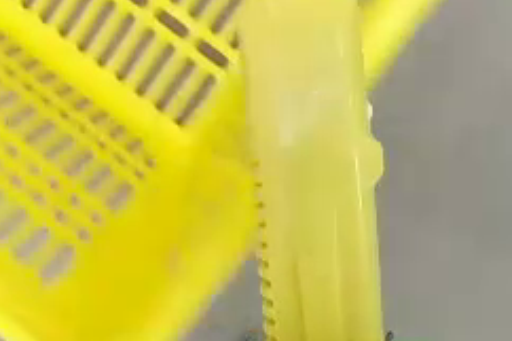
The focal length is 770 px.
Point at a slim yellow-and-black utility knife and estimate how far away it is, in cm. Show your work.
Position in the image: (312, 183)
Edge pixels: (263, 282), (379, 271)
Size in pixels = √((379 − 263)² + (282 − 271)²) = 117 px
Real size ≈ 2.1 cm
Depth = focal length × real size ÷ size in pixels = 770 × 2.1 ÷ 117 = 13.8 cm
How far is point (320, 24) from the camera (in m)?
0.125
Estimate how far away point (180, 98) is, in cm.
42.2
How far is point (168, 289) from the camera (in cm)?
25.6
